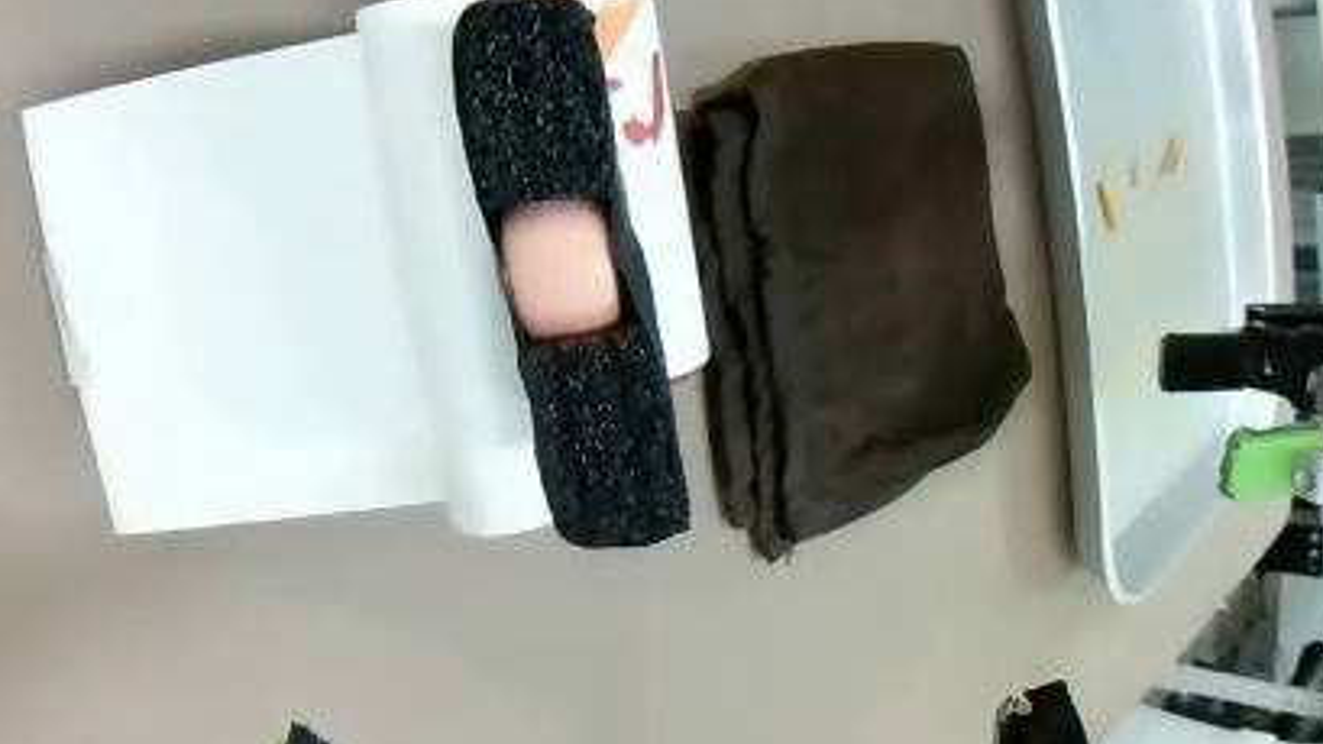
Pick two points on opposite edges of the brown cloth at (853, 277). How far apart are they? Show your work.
Real size ≈ 17.5 cm
Opposite edges: (822, 49), (884, 504)
Apparent size = √((884 - 822)² + (504 - 49)²) = 459 px
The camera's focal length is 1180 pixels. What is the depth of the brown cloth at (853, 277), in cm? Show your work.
Distance from the camera = focal length · real size / apparent size = 1180 · 17.5 / 459 = 45.0 cm
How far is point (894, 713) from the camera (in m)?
0.478
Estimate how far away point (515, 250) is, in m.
0.163
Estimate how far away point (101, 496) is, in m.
0.263
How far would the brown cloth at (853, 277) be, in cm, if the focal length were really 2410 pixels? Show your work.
Distance from the camera = focal length · real size / apparent size = 2410 · 17.5 / 459 = 91.9 cm
